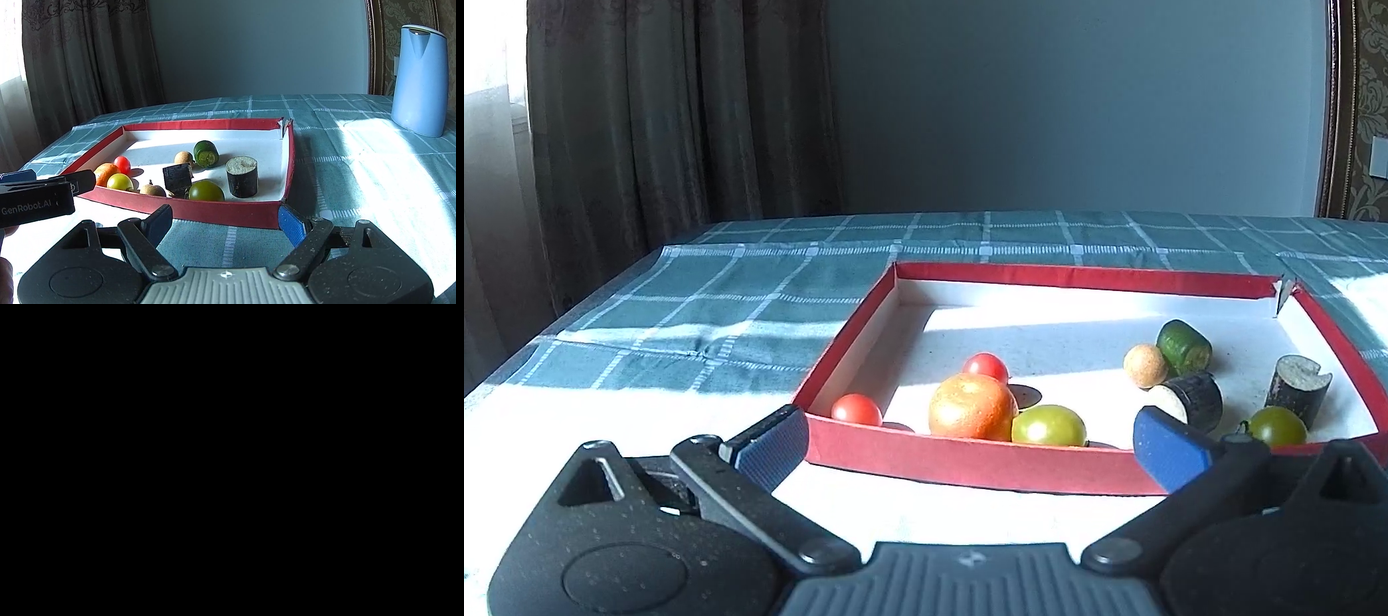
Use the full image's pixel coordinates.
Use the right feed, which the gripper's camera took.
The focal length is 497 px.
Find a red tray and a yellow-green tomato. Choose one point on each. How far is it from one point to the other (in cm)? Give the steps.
Red tray: at (972, 465), depth ~ 20.7 cm
Yellow-green tomato: at (1048, 426), depth ~ 21.0 cm
Offset in the image plane ~ 3.8 cm
Depth offset = 21.0 - 20.7 = 0.3 cm
Straight-line distance = sqrt(offset in the image plane**2 + depth offset**2) = sqrt(3.8**2 + 0.3**2) = 3.8 cm
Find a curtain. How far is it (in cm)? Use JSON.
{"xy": [673, 67], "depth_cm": 69.2}
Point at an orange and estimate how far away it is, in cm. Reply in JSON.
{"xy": [974, 406], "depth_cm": 22.4}
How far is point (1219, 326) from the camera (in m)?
0.339
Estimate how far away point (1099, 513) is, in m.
0.199
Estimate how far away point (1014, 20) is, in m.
1.030
